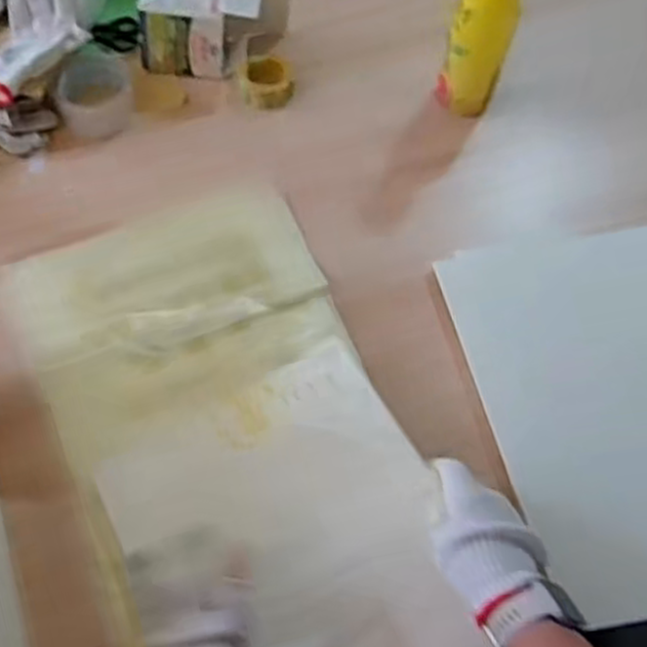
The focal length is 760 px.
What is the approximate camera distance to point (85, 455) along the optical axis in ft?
2.10

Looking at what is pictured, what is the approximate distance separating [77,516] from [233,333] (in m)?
0.22

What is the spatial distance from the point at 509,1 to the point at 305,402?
46.1 centimetres

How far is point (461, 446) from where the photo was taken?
0.71m

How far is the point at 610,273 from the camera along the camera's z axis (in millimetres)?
810

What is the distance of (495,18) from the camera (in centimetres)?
82.7

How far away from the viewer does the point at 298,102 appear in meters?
0.95

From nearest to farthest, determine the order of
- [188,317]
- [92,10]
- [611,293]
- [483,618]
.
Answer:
[483,618] < [188,317] < [611,293] < [92,10]

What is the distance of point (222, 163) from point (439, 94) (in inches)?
10.37

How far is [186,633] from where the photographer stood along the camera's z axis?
0.52m

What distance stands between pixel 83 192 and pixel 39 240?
0.08 metres

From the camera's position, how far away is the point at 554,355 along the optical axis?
847mm

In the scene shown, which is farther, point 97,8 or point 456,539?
point 97,8

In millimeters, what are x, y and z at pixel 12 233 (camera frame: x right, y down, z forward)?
(-360, -104, 848)

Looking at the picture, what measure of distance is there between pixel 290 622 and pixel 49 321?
329 millimetres

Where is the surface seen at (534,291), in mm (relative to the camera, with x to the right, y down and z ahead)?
(221, -31, 852)

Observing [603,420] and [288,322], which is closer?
[288,322]

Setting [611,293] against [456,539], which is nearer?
[456,539]

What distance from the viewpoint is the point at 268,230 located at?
2.438 feet

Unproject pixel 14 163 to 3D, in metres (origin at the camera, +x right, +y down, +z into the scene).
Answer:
(-0.349, -0.180, 0.833)

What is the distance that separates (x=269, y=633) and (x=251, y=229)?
0.37 meters

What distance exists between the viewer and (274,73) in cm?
89.0

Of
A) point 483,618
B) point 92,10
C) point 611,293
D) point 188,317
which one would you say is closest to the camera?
point 483,618
